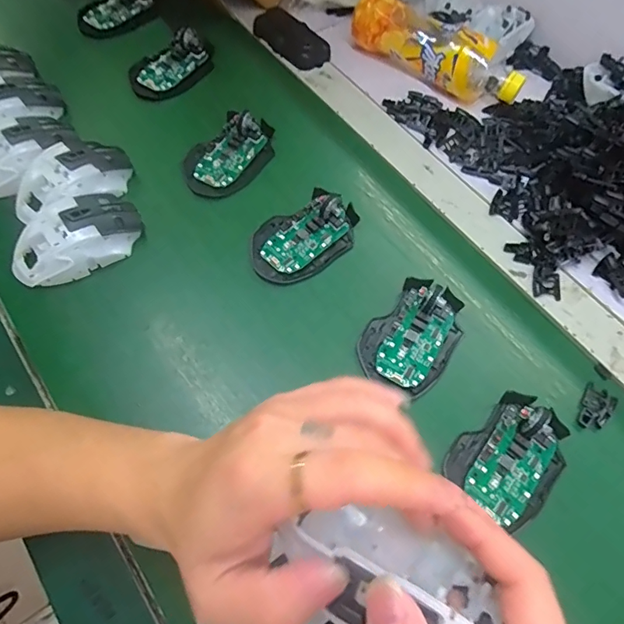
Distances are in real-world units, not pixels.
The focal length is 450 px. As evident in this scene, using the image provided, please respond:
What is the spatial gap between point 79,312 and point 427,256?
33.5 centimetres

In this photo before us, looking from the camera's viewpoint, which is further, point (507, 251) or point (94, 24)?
point (94, 24)

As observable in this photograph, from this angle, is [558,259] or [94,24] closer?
[558,259]

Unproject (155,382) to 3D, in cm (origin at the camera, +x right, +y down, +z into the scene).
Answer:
(-13.0, 5.9, 37.8)

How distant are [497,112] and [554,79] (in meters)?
0.114

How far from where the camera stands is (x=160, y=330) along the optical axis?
394mm

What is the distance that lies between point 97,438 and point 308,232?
10.39 inches

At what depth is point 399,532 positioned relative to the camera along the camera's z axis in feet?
0.781

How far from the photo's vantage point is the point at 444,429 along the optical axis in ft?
1.225

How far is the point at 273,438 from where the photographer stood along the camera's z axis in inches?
7.85

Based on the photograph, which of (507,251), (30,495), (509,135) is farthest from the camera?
(509,135)

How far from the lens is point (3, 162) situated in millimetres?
431

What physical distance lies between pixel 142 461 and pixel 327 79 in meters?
0.498

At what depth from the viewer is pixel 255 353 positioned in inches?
15.53

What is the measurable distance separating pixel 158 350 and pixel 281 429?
0.719ft

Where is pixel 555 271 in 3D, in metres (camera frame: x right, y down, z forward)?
(0.238, -0.040, 0.444)

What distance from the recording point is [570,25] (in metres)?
0.657

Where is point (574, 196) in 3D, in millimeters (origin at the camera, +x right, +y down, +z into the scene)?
(260, -114, 449)

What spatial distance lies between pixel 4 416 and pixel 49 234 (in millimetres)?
179

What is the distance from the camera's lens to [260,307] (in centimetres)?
41.0

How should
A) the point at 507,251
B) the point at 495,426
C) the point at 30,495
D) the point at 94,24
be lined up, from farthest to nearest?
the point at 94,24, the point at 507,251, the point at 495,426, the point at 30,495

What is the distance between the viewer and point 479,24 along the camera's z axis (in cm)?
60.2

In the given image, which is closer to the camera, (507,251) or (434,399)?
(434,399)
